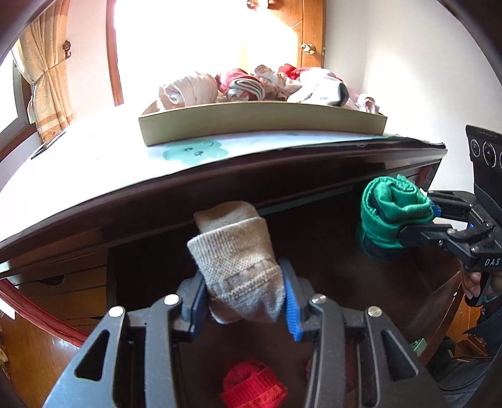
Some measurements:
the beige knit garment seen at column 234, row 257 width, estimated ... 0.038 metres
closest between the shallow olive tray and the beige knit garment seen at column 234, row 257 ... the beige knit garment
